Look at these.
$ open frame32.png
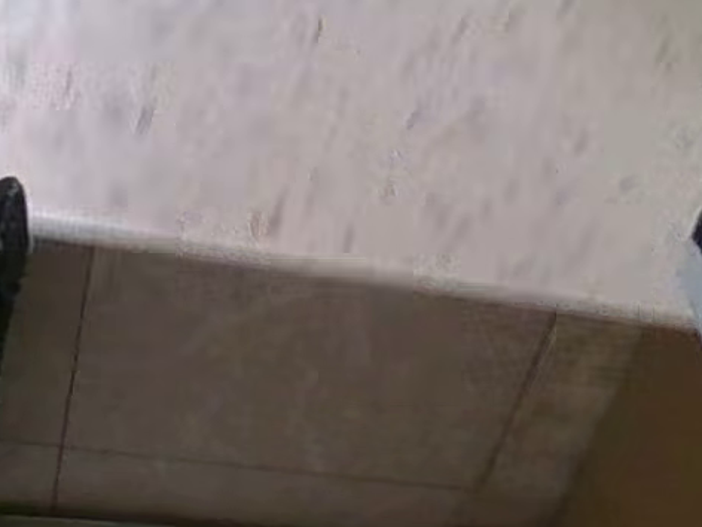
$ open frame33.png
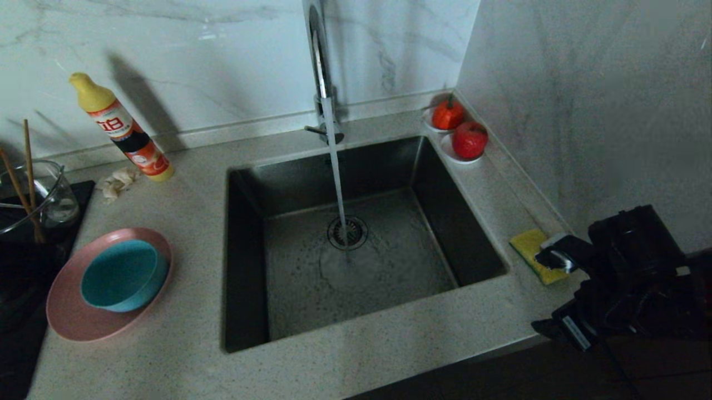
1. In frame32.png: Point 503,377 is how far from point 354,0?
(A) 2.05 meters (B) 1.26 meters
(B) 1.26 meters
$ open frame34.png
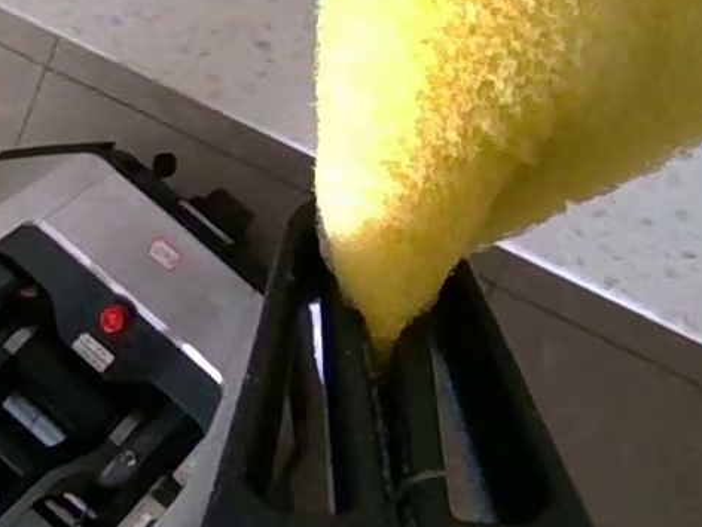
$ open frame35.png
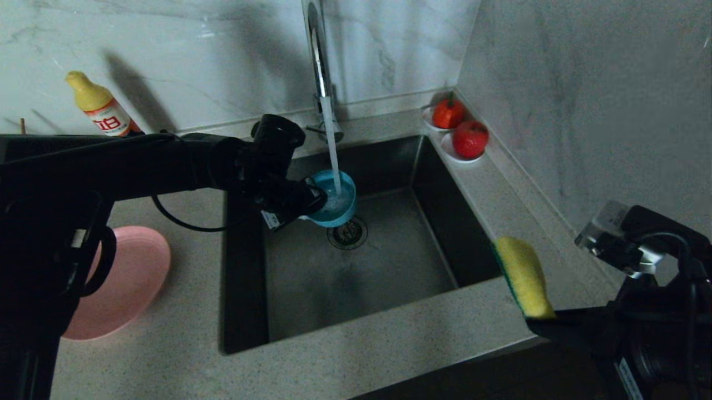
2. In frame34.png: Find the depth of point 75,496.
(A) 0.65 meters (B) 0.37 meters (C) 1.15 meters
(C) 1.15 meters
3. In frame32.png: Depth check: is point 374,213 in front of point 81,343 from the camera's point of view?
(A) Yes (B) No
(A) Yes
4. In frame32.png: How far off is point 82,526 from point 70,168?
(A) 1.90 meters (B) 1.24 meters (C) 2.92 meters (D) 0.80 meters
(B) 1.24 meters
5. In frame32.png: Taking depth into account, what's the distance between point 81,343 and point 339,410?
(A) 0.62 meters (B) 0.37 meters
(B) 0.37 meters
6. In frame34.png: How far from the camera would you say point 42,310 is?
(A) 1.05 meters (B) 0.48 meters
(A) 1.05 meters
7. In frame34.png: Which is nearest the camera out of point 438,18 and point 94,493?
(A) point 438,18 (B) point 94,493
(A) point 438,18
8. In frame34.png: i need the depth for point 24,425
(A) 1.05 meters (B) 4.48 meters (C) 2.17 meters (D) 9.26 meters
(A) 1.05 meters
